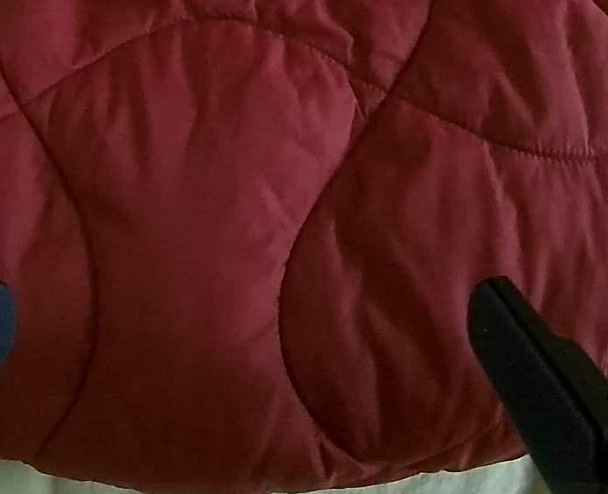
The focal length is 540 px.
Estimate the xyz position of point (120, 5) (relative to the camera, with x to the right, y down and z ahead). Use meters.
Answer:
(-0.074, -0.096, 0.193)

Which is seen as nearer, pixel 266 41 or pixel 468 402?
pixel 468 402

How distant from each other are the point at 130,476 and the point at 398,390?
0.312ft

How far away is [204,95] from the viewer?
0.18 m

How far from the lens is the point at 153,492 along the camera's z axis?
0.593 ft

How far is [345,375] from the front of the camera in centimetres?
16.2

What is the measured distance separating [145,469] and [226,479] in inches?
1.08

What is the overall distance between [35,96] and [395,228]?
141 mm

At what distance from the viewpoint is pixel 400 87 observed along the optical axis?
18.4cm

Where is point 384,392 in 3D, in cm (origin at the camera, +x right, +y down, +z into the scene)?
(2.5, 4.5, 16.0)

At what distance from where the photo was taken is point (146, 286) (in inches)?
6.56

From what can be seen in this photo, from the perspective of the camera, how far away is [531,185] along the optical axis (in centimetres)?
16.7

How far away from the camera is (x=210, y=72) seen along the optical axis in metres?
0.18

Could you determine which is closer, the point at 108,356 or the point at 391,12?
the point at 108,356

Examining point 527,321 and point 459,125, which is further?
point 459,125

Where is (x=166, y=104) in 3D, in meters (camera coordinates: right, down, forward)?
(-0.048, -0.050, 0.180)

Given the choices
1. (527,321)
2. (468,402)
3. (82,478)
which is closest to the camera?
(527,321)

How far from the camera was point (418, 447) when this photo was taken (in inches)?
6.45

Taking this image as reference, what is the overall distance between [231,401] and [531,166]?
122 millimetres

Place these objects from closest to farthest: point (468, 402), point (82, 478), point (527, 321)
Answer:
point (527, 321)
point (468, 402)
point (82, 478)

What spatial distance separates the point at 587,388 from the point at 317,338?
3.81 inches

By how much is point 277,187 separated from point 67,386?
97 millimetres

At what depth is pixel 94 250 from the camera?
0.17 meters
